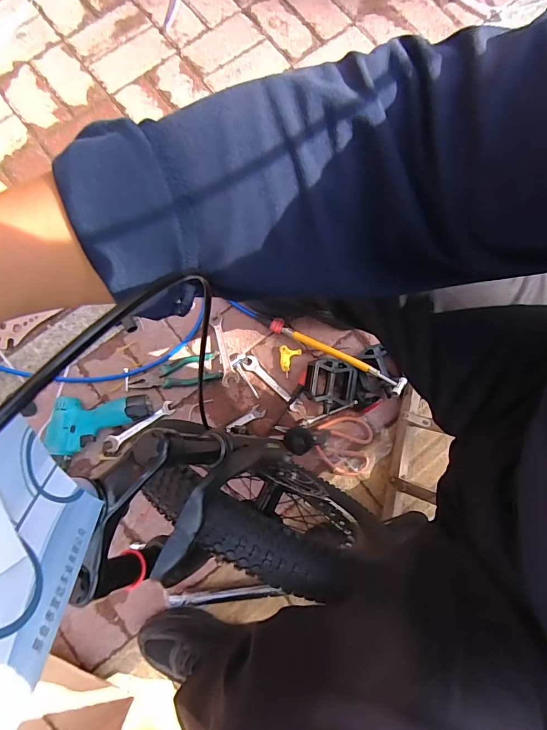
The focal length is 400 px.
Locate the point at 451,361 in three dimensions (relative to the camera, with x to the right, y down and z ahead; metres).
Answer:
(0.187, -0.003, 0.412)

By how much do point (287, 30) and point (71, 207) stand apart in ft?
3.604

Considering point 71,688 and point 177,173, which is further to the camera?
point 71,688

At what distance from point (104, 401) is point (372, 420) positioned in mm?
552

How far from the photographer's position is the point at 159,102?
3.136 ft

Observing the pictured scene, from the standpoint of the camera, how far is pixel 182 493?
41.8 cm

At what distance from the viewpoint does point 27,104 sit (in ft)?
3.179

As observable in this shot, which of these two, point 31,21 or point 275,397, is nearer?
point 275,397

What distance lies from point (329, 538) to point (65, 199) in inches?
27.81

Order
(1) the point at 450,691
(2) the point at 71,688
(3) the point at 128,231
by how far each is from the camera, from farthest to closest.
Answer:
(2) the point at 71,688 → (1) the point at 450,691 → (3) the point at 128,231

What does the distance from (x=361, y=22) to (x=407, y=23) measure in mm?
117

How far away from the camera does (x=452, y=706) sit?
0.298 metres

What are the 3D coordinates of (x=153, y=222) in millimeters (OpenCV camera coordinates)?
(-52, -62, 176)

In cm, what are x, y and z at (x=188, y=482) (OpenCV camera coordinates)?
(-8.9, 12.4, 42.4)

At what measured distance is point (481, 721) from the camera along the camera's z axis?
0.297 meters

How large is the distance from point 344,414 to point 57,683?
2.267ft

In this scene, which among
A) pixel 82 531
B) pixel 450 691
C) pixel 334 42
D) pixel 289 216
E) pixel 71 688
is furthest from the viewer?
pixel 334 42

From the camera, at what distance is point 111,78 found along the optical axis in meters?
0.983

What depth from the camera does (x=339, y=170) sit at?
193mm

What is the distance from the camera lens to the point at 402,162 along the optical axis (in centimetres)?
19.2

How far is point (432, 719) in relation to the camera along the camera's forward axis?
0.292 meters

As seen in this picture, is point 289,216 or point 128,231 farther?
point 289,216

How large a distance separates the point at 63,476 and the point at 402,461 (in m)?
0.646
